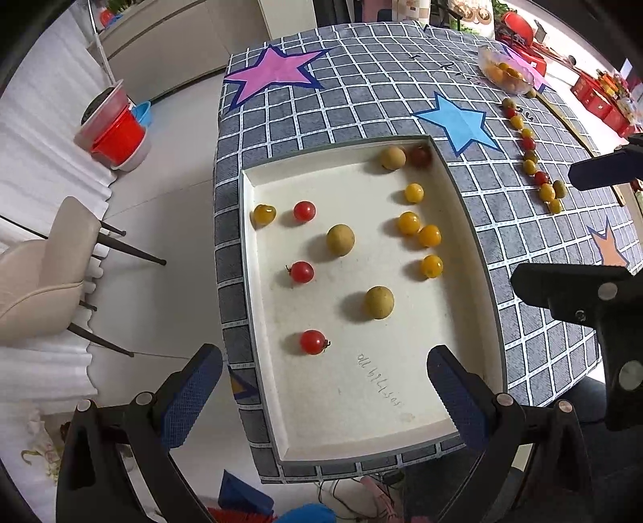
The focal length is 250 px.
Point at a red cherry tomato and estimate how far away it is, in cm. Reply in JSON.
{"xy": [313, 342], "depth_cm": 19.8}
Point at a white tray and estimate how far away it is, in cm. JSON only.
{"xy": [326, 409], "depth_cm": 20.0}
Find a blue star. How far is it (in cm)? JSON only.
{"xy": [463, 128], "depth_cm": 25.5}
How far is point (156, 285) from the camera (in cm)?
85.7
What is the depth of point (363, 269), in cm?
22.5
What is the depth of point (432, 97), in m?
0.274
